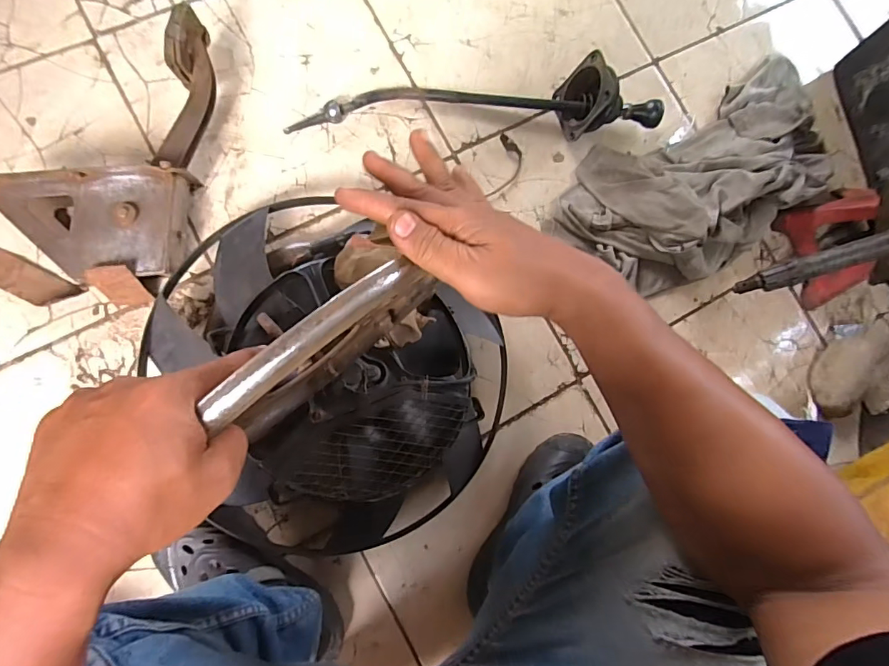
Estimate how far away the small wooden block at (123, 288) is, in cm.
64.0
